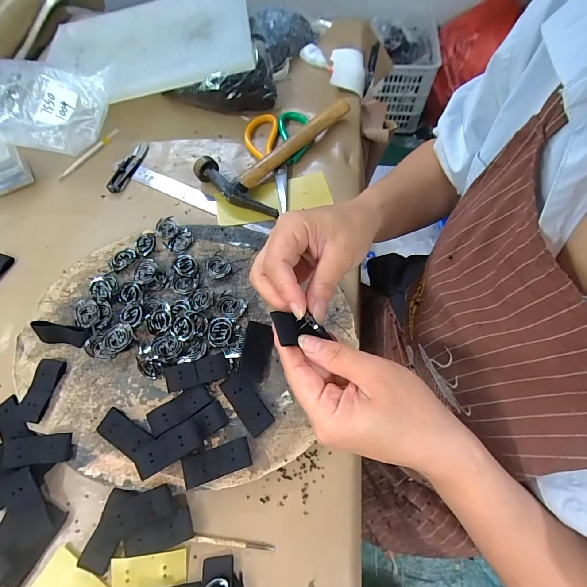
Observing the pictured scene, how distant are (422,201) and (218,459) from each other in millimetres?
323

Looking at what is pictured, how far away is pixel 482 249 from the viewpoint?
9.66 inches

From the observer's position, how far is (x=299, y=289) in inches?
8.81

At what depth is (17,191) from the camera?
19.15 inches

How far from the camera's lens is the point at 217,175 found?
44.7 centimetres

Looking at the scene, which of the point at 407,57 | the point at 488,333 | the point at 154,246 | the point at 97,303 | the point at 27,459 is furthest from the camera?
the point at 407,57

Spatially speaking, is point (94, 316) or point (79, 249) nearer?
point (94, 316)

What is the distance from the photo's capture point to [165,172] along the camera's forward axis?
1.637 feet

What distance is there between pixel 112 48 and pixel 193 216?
418 millimetres

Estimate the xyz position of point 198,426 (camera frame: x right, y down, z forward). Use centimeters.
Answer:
(-8.9, 12.6, 31.0)

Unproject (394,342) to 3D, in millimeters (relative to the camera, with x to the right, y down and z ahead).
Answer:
(118, 57, 375)

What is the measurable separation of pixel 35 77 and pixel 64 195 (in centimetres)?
19.0

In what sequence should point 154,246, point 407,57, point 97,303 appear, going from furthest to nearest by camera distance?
point 407,57, point 154,246, point 97,303

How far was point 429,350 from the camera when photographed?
288mm

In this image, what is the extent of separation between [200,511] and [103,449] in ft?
0.358

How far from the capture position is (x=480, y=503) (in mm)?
191

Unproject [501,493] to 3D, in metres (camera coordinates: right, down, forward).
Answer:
(0.123, 0.118, 0.190)

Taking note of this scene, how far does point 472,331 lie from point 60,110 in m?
0.622

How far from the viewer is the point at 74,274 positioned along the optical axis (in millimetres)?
404

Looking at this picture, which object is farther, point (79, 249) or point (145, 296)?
point (79, 249)

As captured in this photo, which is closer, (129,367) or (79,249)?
(129,367)

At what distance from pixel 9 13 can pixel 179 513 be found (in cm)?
106.9

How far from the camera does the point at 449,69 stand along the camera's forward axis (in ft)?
4.249
